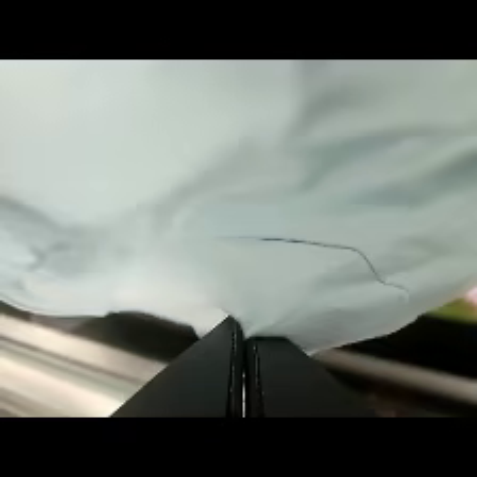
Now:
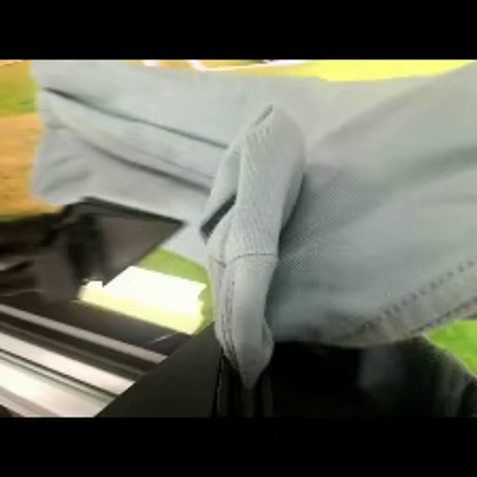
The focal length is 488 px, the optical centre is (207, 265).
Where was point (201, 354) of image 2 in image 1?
on the gripper
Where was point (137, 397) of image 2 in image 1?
on the gripper
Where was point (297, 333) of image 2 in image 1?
moved
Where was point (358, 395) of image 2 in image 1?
on the gripper
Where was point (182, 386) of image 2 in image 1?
on the gripper
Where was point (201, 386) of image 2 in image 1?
on the gripper
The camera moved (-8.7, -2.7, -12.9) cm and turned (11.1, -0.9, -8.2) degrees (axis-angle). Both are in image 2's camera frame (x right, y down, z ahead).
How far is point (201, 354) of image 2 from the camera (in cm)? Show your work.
Same point in image 1: it moves with the camera, so can't triangulate
Estimated depth ≈ 13.4 cm
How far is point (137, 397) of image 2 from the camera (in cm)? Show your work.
Same point in image 1: it moves with the camera, so can't triangulate
Estimated depth ≈ 10.9 cm
